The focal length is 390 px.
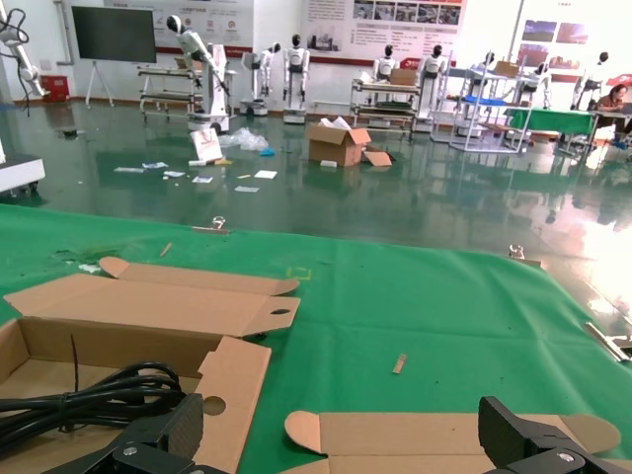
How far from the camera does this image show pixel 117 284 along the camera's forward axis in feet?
1.77

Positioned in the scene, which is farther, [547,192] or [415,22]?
[415,22]

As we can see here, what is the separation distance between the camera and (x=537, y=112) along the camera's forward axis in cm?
474.0

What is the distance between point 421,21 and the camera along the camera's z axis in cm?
545.9

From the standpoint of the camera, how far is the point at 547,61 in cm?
502.8

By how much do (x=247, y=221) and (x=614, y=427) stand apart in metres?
2.55

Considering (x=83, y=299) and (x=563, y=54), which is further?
(x=563, y=54)

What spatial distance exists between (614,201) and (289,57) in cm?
457.1

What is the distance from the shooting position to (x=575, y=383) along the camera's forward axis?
17.22 inches

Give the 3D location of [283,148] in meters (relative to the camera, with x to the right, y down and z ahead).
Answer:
(-0.422, -1.122, 4.778)

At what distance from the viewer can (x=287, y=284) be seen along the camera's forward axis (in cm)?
58.6

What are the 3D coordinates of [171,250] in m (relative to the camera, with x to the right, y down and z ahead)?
(-0.256, 0.019, 0.673)

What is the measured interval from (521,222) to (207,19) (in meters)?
5.40

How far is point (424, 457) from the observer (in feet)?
1.09

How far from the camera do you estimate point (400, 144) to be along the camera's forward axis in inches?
203.16

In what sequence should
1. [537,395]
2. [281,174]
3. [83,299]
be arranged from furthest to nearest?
[281,174] → [83,299] → [537,395]

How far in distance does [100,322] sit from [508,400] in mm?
439

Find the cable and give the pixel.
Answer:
[88, 395]

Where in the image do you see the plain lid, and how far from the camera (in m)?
(444, 434), 0.358 m
